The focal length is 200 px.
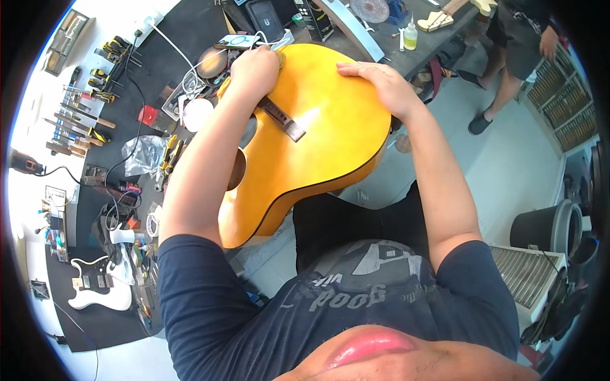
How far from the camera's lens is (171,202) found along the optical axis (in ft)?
0.736

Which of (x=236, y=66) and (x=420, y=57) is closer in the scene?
(x=236, y=66)

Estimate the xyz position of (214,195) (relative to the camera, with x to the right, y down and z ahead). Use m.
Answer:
(-0.143, 0.009, 0.271)

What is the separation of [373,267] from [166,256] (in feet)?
1.084

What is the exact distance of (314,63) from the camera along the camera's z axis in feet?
1.119

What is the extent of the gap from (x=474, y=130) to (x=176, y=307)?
1591 millimetres

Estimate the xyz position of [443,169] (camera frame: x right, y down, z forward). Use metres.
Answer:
(0.214, -0.031, 0.253)

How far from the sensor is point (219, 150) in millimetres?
255

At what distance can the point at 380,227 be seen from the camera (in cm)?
54.8

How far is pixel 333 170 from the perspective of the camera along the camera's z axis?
31.3 centimetres

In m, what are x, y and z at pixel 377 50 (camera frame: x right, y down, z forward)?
(0.177, -0.357, 0.384)

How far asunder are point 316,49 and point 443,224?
1.425 ft

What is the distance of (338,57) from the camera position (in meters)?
0.327

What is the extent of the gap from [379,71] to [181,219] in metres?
0.359

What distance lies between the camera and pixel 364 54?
396 millimetres

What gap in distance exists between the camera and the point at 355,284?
0.271 metres

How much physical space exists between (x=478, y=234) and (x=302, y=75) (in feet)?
1.527

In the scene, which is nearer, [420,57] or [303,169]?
[303,169]

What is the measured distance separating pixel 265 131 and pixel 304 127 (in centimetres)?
7.7

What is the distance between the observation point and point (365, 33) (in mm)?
363
